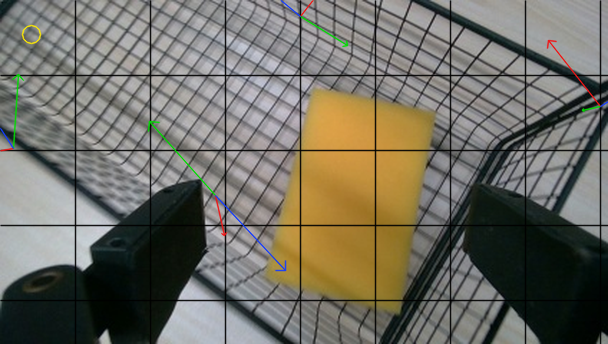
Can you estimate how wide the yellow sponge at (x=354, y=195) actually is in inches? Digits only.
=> 2.6
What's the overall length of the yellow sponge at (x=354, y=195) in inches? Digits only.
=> 4.0
